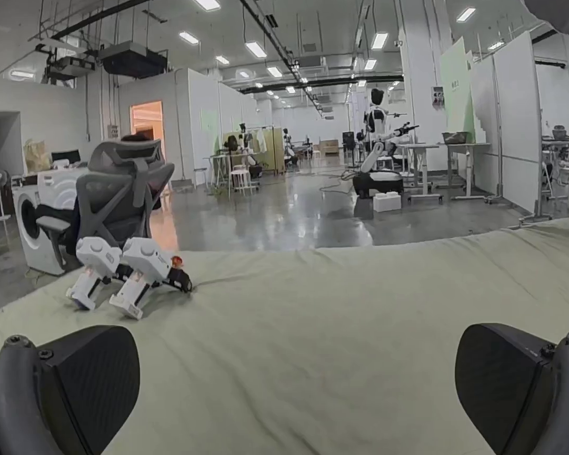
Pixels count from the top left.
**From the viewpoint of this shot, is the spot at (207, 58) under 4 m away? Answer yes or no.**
No.

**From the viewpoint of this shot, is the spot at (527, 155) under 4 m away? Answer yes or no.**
Yes.

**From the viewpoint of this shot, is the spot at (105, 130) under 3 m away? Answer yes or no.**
No.

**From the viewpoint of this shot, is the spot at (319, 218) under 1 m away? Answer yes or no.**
No.

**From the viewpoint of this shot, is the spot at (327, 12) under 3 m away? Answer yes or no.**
No.

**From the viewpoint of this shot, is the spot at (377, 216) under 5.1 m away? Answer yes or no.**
Yes.

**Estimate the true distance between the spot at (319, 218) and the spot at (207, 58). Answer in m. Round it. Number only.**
5.9

